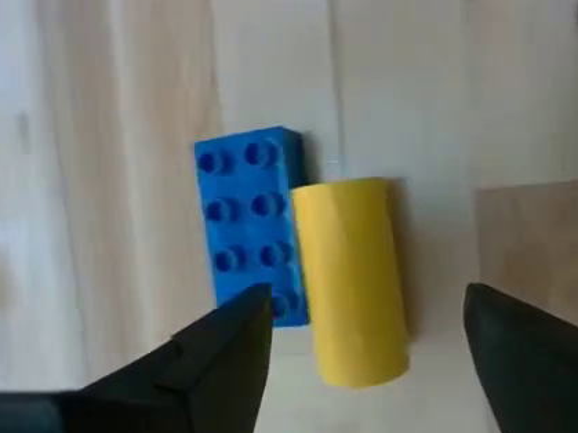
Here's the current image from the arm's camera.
To switch this shot from landscape to portrait, suppose you rotate it a quarter turn to the left, counterclockwise. Would the blue studded block at column 251, row 168 then sit below or above the yellow block at column 341, row 210?
below
Looking from the camera, where would a wedge on the yellow block at column 341, row 210 stop it from drifting sideways into the blue studded block at column 251, row 168, right or left?
left
